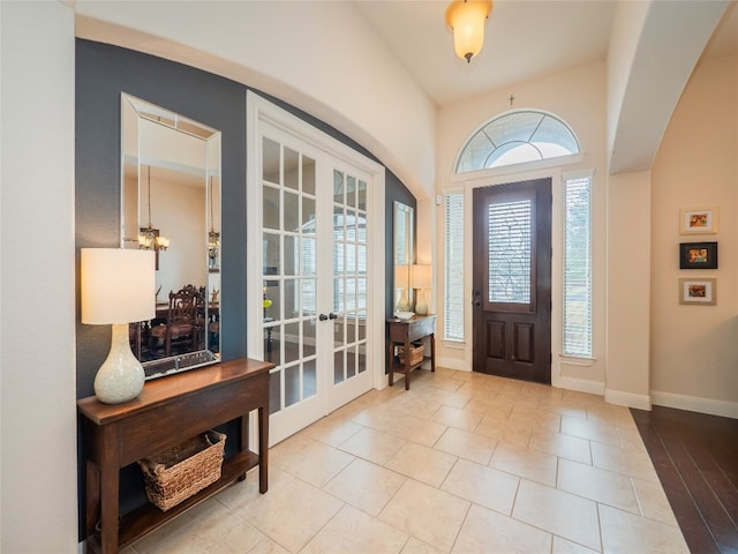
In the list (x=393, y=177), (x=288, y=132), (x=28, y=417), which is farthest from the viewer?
(x=393, y=177)

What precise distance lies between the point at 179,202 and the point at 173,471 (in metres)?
1.46

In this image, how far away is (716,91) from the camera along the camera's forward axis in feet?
10.2

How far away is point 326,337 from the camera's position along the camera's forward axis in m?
2.98

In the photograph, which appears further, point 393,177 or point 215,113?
point 393,177

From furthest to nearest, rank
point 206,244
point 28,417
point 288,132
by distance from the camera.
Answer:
point 288,132 > point 206,244 > point 28,417

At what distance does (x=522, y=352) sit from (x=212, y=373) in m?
3.56

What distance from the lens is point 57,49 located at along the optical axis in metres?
1.36

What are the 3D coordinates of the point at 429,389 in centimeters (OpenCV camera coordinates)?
(70, 130, 365)

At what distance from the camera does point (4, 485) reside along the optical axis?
124 centimetres

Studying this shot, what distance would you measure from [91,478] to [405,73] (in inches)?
173

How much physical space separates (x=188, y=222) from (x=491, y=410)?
3.07 meters

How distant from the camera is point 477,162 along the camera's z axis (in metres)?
4.32

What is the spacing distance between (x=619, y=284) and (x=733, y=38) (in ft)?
7.86

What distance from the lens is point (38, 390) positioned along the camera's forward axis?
52.4 inches

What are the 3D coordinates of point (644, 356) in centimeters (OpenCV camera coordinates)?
(279, 80, 319)

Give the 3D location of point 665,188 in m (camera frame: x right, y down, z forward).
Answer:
(3.08, -0.91, 3.26)

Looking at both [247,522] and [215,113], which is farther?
[215,113]

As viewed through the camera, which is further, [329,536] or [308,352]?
[308,352]

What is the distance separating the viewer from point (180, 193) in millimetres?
1879

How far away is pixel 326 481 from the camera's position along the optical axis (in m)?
2.04

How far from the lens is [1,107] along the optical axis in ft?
4.04

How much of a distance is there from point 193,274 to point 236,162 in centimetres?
83
